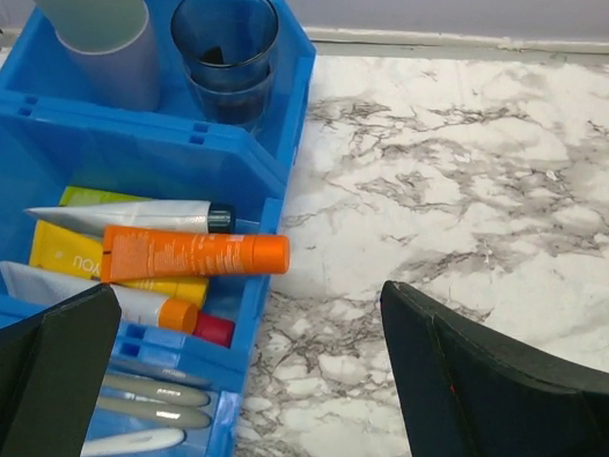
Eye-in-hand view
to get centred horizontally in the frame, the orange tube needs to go right.
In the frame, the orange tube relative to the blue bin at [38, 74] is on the right.
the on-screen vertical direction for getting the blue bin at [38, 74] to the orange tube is down
